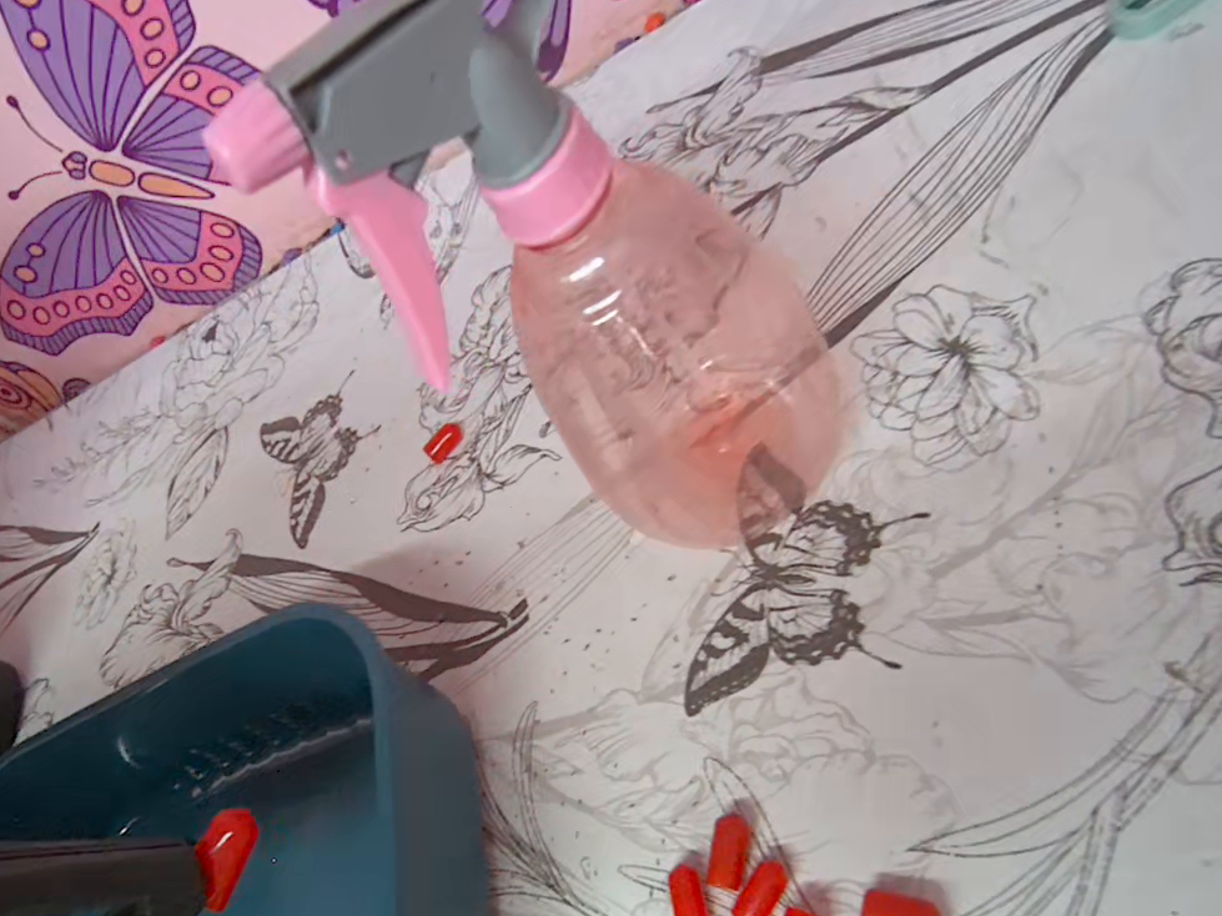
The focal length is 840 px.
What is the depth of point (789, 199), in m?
0.33
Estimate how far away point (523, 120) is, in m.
0.18
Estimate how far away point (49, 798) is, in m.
0.36
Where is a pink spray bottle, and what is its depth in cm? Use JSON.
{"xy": [685, 376], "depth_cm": 22.4}
